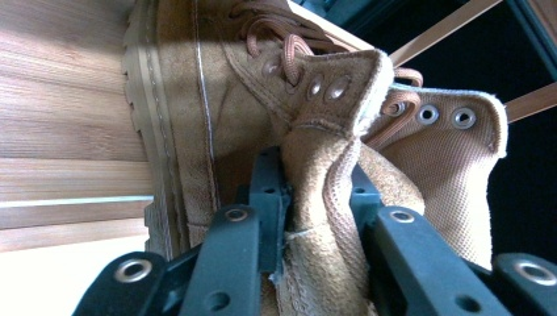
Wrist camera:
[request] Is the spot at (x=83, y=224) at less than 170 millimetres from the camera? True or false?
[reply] False
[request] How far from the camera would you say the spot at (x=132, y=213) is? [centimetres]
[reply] Around 31.8 centimetres
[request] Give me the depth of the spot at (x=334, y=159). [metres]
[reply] Around 0.079 metres
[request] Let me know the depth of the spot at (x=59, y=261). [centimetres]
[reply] Around 27.1 centimetres
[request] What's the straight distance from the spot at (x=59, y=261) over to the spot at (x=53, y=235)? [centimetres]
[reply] Around 2.6 centimetres
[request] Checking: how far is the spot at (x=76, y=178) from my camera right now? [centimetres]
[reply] Around 13.6 centimetres
